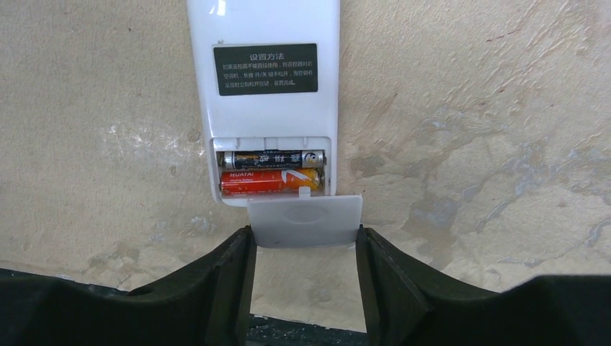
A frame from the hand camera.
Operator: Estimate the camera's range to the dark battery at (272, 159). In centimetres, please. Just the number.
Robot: 13.1
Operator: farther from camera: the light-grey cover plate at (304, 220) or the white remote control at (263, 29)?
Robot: light-grey cover plate
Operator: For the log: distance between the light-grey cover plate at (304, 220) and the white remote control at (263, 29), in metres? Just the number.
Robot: 0.077
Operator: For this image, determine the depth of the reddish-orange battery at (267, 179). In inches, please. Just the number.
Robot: 5.3
